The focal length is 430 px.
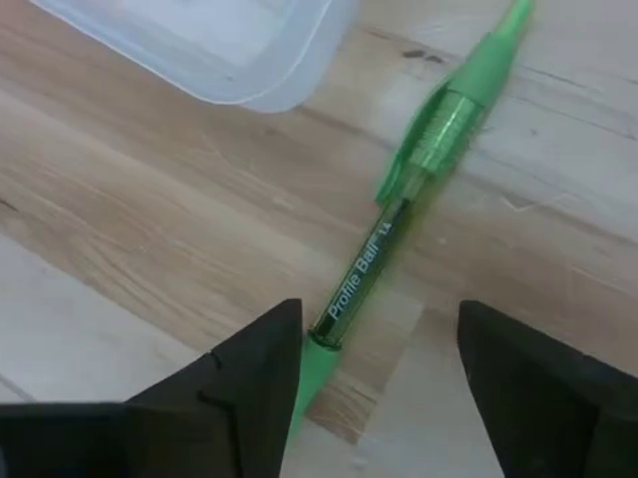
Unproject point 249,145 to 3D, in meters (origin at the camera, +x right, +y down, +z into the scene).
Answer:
(-0.019, -0.025, 0.119)

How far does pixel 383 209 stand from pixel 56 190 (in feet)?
0.330

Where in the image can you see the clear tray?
(222, 48)

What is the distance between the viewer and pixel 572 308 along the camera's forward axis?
97mm

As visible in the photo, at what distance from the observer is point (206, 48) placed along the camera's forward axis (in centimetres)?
11.9

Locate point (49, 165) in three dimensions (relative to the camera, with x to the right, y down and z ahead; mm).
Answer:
(-82, -23, 137)

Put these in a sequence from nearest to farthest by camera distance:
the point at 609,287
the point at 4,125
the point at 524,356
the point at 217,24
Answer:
the point at 524,356 < the point at 609,287 < the point at 217,24 < the point at 4,125

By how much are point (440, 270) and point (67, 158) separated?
0.115 metres

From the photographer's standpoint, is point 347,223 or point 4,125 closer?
point 347,223

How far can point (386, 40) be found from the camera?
0.108m

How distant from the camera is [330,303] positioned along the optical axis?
4.34 inches

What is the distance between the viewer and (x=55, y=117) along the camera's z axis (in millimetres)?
136

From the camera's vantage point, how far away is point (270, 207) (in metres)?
0.117

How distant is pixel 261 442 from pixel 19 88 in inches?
5.30

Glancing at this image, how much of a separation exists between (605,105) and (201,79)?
3.98 inches

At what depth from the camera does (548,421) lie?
6.8 cm

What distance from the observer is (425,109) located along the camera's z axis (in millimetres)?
101

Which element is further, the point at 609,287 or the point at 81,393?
the point at 81,393
